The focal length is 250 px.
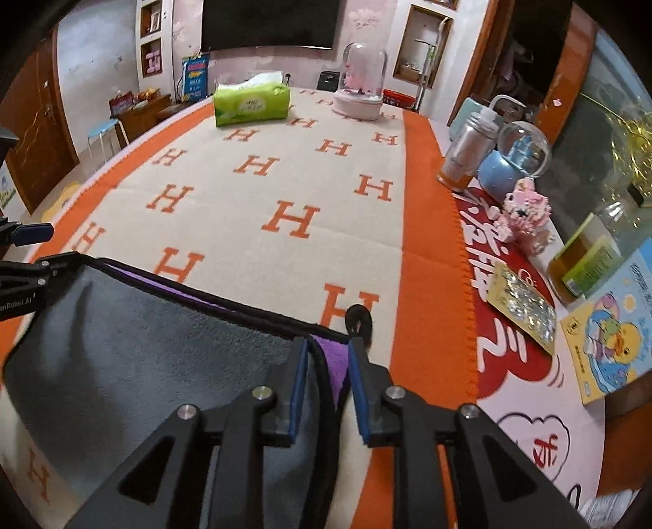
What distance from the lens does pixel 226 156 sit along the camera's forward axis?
0.944 feet

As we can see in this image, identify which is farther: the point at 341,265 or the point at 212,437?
the point at 341,265

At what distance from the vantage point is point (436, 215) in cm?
27.1

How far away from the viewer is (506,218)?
269 mm

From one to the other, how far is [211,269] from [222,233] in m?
0.040

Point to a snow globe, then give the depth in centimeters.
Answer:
(518,159), 27.6 centimeters

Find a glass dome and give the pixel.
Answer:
[361, 86]

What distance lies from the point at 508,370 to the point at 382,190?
239 millimetres

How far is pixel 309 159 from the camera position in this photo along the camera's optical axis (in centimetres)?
30.0

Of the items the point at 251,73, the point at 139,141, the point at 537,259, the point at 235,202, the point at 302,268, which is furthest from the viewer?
the point at 251,73

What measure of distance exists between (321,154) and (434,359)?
286 mm

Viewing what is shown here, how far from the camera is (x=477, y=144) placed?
0.256 m

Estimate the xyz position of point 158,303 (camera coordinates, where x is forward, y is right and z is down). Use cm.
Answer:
(15.3, -12.5, 1.8)

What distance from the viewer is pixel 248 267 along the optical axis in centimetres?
19.3

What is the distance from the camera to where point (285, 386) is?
85mm

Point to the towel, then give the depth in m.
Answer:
[155,342], 0.137 m

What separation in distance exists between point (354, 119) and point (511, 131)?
0.979 ft

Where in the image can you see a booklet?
[611,342]

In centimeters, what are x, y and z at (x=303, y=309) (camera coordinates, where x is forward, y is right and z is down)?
(17.9, -1.7, 2.2)

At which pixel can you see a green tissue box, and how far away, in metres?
(253,104), 0.336 metres

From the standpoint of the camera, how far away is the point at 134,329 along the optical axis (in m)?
0.138

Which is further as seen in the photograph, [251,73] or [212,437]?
[251,73]
